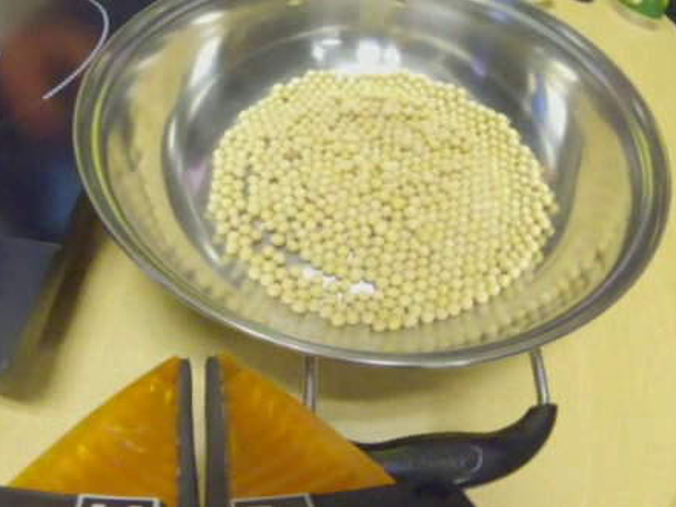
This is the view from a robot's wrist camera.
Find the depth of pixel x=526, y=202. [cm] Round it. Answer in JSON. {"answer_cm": 26}
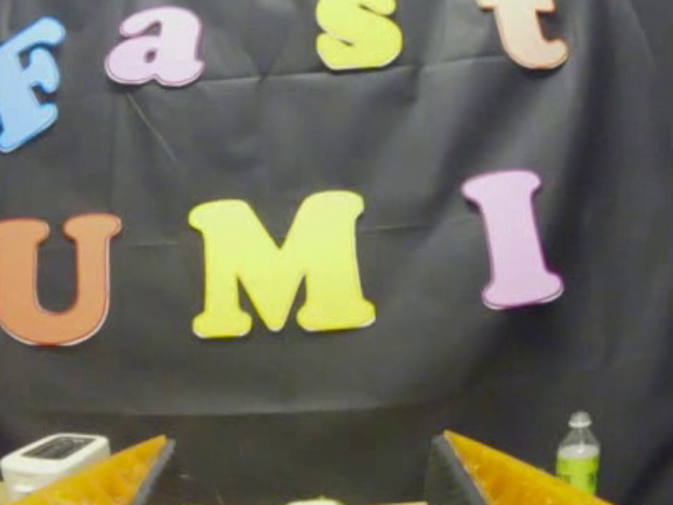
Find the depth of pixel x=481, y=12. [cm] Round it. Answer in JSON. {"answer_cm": 123}
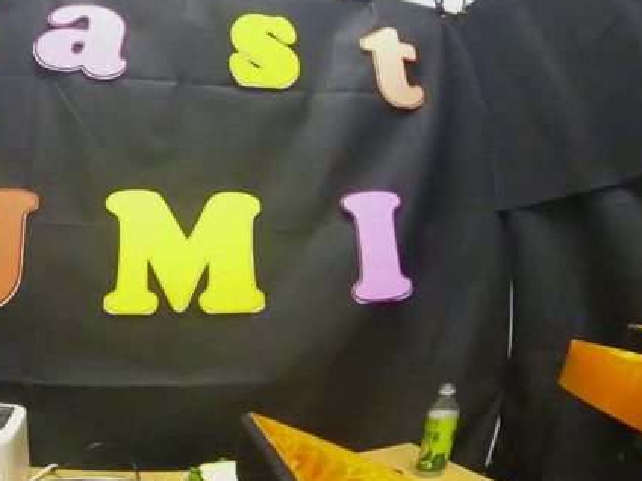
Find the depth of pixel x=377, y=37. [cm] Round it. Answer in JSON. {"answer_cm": 131}
